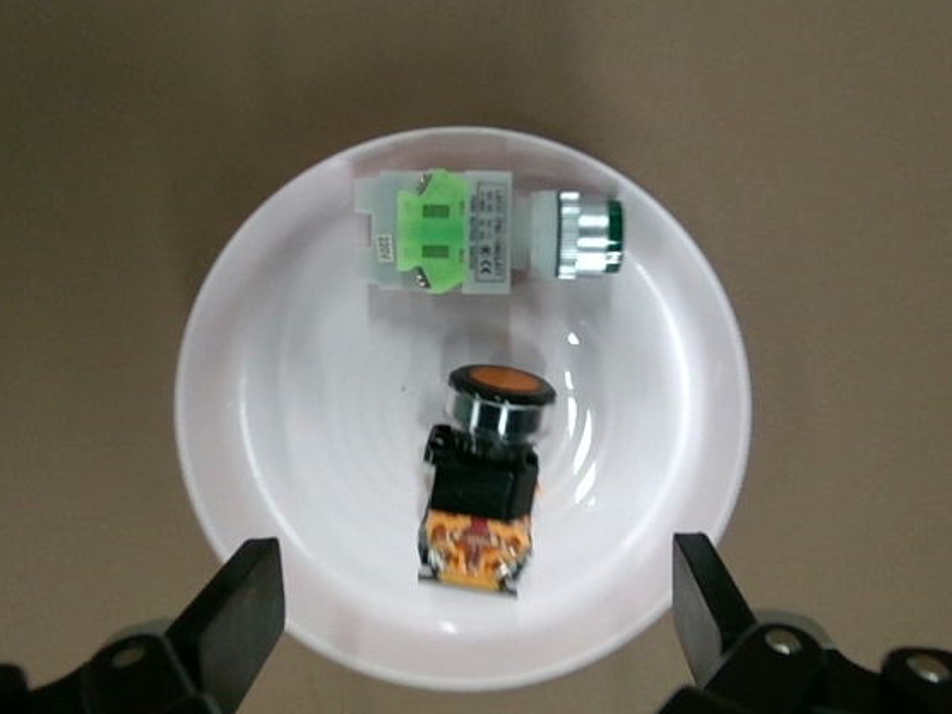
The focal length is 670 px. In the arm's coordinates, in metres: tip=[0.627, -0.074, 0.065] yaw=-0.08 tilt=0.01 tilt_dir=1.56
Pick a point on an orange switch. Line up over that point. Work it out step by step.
Orange switch: at (488, 475)
Where the gripper would land: (485, 479)
Offset right in the image ≈ 0.001 m
Offset up in the image ≈ 0.001 m
Image right, in the arm's axes = (cos(yaw), sin(yaw)) = (cos(-0.08), sin(-0.08)) = (0.997, -0.080)
Image up, in the arm's axes = (-sin(yaw), cos(yaw)) = (0.080, 0.997)
Move = offset right × image right + offset up × image up = 0.001 × (0.997, -0.080) + 0.001 × (0.080, 0.997) = (0.001, 0.001) m
Target = tip + move = (0.627, -0.074) + (0.001, 0.001) = (0.628, -0.073) m
Length of the move = √(0.001² + 0.001²) = 0.001 m
Lined up before moving (within 0.02 m)? 0.001 < 0.02, so yes
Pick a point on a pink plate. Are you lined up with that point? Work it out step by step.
Pink plate: at (278, 406)
Where the gripper would land: (485, 479)
Offset right in the image ≈ -0.073 m
Offset up in the image ≈ 0.018 m
Image right, in the arm's axes = (cos(yaw), sin(yaw)) = (cos(-0.08), sin(-0.08)) = (0.997, -0.080)
Image up, in the arm's axes = (-sin(yaw), cos(yaw)) = (0.080, 0.997)
Move = offset right × image right + offset up × image up = -0.073 × (0.997, -0.080) + 0.018 × (0.080, 0.997) = (-0.071, 0.024) m
Target = tip + move = (0.627, -0.074) + (-0.071, 0.024) = (0.556, -0.050) m
Length of the move = √((-0.071)² + 0.024²) = 0.075 m
Lined up (within 0.02 m)? 0.075 ≥ 0.02, so no
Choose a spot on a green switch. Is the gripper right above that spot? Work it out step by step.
Green switch: at (483, 235)
Where the gripper would land: (485, 479)
Offset right in the image ≈ 0.001 m
Offset up in the image ≈ 0.076 m
Image right, in the arm's axes = (cos(yaw), sin(yaw)) = (cos(-0.08), sin(-0.08)) = (0.997, -0.080)
Image up, in the arm's axes = (-sin(yaw), cos(yaw)) = (0.080, 0.997)
Move = offset right × image right + offset up × image up = 0.001 × (0.997, -0.080) + 0.076 × (0.080, 0.997) = (0.007, 0.076) m
Target = tip + move = (0.627, -0.074) + (0.007, 0.076) = (0.634, 0.002) m
Length of the move = √(0.007² + 0.076²) = 0.076 m
Lined up (within 0.02 m)? 0.076 ≥ 0.02, so no
